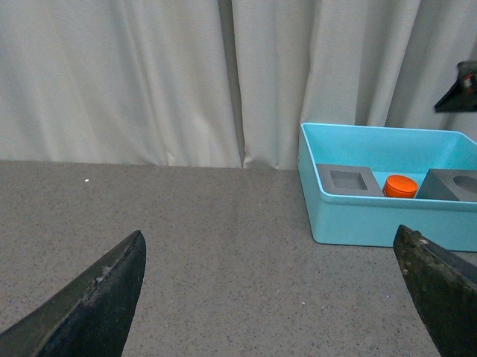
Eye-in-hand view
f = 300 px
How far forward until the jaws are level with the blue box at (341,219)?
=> around 10.3 inches
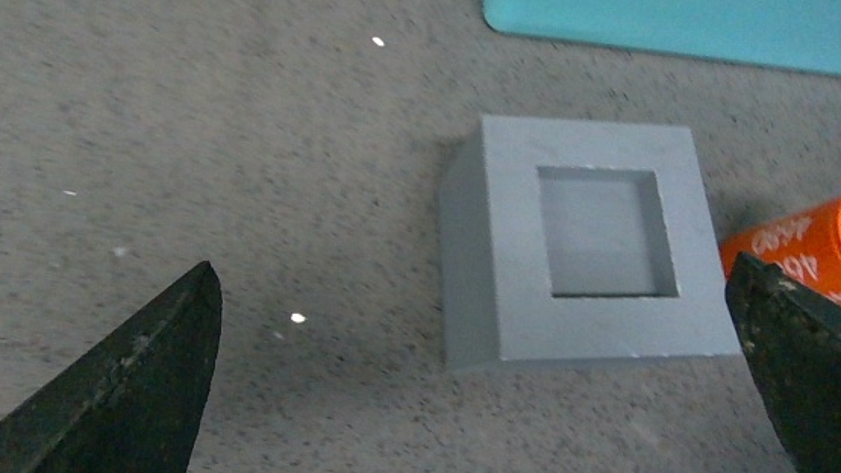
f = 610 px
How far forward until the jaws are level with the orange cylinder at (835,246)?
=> around 4.7 inches
